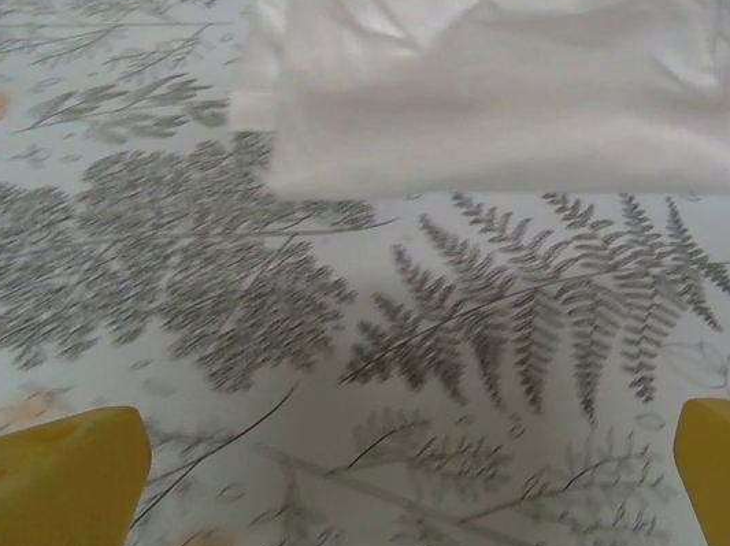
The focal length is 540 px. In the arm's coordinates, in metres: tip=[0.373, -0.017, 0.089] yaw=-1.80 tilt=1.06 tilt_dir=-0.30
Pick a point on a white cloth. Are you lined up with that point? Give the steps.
White cloth: at (444, 41)
Going straight down, the gripper lands at: (380, 497)
Gap right in the picture ≈ 0.023 m
Gap up in the picture ≈ 0.172 m
Picture right, in the arm's axes = (cos(yaw), sin(yaw)) = (cos(-1.80), sin(-1.80)) = (-0.227, -0.974)
Picture up, in the arm's axes = (-sin(yaw), cos(yaw)) = (0.974, -0.227)
Move = gap right × picture right + gap up × picture up = 0.023 × (-0.227, -0.974) + 0.172 × (0.974, -0.227) = (0.162, -0.061) m
Target = tip + move = (0.373, -0.017) + (0.162, -0.061) = (0.535, -0.078) m
Length of the move = √(0.162² + (-0.061)²) = 0.173 m
Lined up (within 0.02 m)? 0.173 ≥ 0.02, so no
